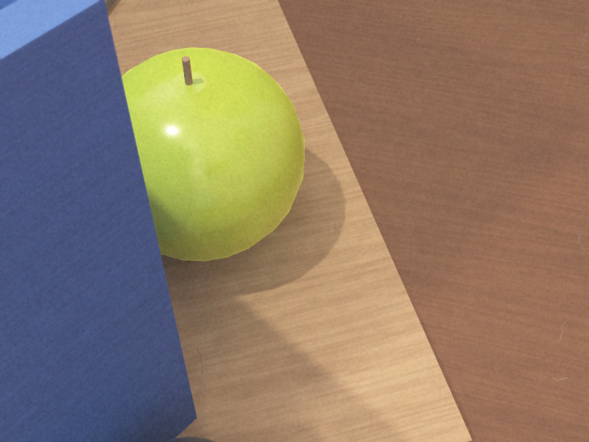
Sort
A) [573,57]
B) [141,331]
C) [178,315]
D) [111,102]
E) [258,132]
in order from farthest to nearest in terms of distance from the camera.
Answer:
[573,57]
[178,315]
[258,132]
[141,331]
[111,102]

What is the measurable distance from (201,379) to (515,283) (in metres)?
0.120

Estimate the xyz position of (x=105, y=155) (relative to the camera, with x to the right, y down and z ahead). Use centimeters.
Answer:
(-3.7, -1.3, 16.3)

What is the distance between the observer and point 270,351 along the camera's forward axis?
29.1 centimetres

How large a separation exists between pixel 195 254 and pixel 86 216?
11.5 centimetres

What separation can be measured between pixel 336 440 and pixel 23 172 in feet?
0.520

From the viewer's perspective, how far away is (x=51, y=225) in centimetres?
16.3

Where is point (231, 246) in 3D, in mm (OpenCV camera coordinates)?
(-21, 9, 283)

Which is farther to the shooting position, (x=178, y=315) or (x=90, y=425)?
(x=178, y=315)

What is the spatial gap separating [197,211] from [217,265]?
1.95 inches

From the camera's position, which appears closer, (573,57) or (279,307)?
(279,307)

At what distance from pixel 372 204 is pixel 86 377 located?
0.515 ft

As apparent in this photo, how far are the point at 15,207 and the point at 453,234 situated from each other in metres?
0.204

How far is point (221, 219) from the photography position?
0.887ft

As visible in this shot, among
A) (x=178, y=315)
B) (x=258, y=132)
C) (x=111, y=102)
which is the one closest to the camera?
(x=111, y=102)

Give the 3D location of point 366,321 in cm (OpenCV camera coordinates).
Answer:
(2.6, 3.6, 29.8)

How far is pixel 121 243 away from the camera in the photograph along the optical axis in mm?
185

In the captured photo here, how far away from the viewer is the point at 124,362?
0.217m

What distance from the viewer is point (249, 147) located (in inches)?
10.51

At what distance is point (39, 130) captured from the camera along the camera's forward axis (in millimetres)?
146

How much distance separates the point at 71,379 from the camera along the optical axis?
202mm

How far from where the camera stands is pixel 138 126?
0.266m

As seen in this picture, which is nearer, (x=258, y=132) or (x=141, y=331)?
(x=141, y=331)
